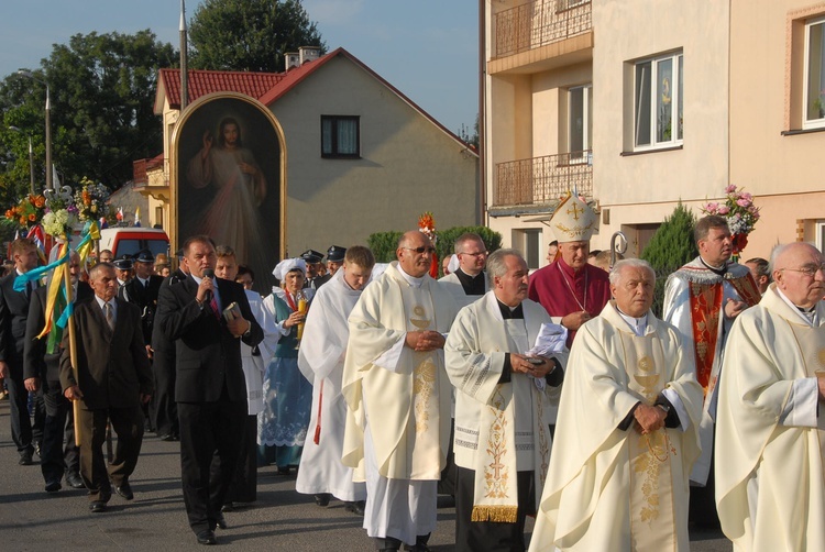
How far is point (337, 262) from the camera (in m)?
11.57
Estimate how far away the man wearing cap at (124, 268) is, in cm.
1425.8
